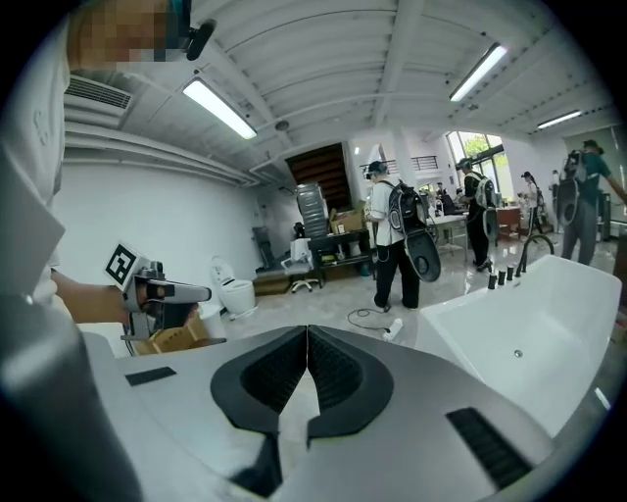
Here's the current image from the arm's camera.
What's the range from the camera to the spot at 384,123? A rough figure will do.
About 7 feet.
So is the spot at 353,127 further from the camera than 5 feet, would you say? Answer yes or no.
Yes.
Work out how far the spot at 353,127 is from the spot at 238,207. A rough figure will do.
About 10 feet.
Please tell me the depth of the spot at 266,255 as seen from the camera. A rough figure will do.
About 12 feet.
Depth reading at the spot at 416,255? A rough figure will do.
About 4 feet.
